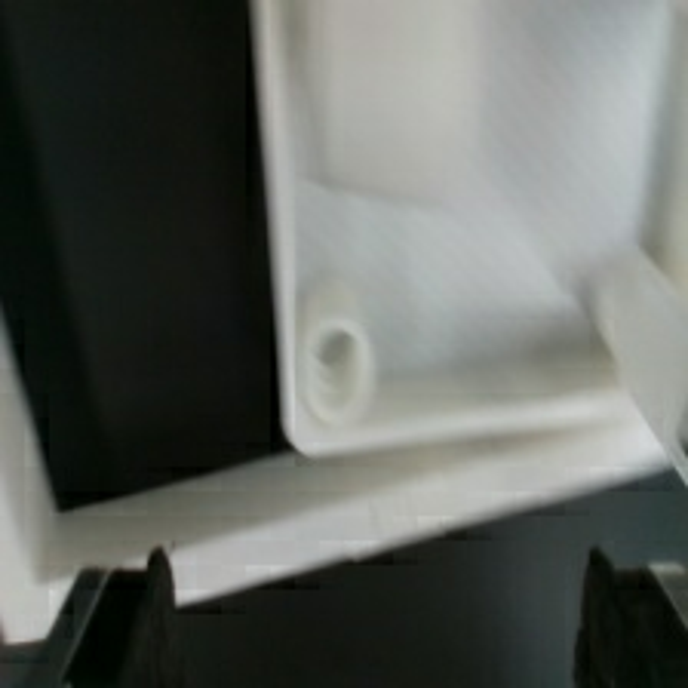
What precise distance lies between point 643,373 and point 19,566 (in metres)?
0.317

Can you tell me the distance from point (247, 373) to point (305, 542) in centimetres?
5.9

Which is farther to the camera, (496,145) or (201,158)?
(496,145)

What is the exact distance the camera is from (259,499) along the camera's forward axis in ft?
0.842

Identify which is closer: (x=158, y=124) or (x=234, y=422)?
(x=158, y=124)

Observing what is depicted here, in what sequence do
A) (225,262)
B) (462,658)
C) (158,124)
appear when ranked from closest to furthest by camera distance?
(158,124) → (225,262) → (462,658)

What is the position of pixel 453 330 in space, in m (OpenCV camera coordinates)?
(0.058, -0.003, 0.269)

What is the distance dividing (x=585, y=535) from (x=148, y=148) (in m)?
0.305

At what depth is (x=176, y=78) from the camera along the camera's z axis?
0.694 feet

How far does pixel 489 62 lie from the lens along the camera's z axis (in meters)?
0.234

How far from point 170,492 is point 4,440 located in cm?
7.8

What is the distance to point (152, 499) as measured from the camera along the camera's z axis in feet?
0.871

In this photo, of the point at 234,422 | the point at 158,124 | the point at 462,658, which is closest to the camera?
the point at 158,124

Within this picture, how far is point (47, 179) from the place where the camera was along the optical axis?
21.3 cm

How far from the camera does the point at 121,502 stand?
0.865ft

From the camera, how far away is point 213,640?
0.303 metres

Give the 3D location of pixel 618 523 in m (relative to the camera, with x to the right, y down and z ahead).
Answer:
(0.187, 0.072, 0.338)

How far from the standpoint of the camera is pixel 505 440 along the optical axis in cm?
26.3

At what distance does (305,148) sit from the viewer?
22.9 centimetres

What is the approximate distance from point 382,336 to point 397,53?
0.271ft

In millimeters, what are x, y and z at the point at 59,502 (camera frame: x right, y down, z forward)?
(-153, 48, 257)

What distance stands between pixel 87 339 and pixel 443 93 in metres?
0.185

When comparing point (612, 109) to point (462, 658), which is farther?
point (462, 658)
